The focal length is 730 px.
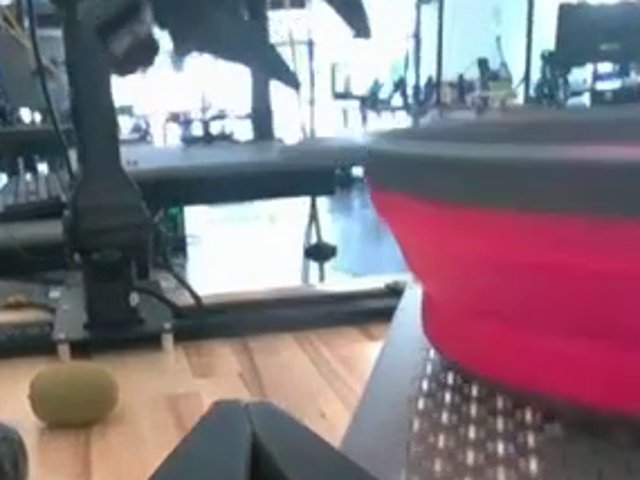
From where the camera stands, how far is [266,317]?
78.6 centimetres

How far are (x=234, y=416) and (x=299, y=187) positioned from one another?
42.47 inches

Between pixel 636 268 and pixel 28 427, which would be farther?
pixel 28 427

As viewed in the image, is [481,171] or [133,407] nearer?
[481,171]

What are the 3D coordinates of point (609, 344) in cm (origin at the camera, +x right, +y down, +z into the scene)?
(7.1, 2.7, 19.7)

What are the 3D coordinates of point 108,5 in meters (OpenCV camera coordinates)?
(-0.113, -0.126, 0.387)

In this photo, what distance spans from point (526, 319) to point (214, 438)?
13.8 cm

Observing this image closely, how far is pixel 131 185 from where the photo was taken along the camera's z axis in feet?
2.333

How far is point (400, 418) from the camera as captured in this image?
0.232m

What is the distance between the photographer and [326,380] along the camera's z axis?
654 millimetres

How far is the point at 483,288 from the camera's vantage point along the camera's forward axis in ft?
0.693

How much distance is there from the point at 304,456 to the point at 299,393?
1.816ft

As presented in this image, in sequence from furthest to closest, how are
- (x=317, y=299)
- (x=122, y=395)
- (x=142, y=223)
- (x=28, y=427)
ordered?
(x=317, y=299), (x=142, y=223), (x=122, y=395), (x=28, y=427)

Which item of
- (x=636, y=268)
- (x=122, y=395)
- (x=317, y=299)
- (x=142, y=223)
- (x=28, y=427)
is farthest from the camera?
(x=317, y=299)

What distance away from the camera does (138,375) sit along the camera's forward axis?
661mm

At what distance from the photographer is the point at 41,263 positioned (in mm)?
1042

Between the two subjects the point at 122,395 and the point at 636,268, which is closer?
the point at 636,268

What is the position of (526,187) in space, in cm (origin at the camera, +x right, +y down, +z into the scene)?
(4.7, -1.2, 18.2)

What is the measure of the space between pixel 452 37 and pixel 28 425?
5.537 m

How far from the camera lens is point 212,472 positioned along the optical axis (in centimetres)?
7.6

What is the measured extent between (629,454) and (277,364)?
1.646 ft

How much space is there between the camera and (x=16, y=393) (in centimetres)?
61.7

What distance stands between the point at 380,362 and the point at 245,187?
86.8cm
